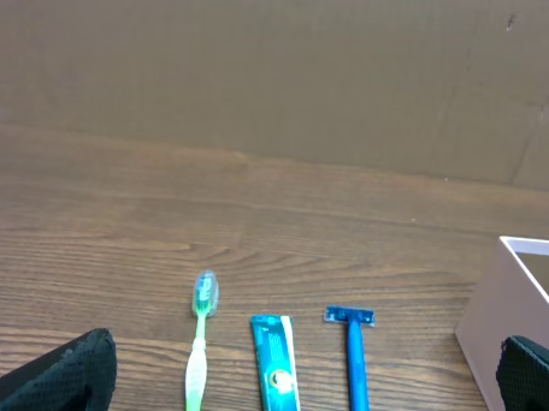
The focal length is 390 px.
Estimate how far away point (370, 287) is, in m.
0.376
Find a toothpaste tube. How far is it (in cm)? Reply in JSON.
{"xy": [273, 331], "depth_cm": 30.1}
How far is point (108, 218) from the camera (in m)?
0.413
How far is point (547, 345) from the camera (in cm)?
22.7
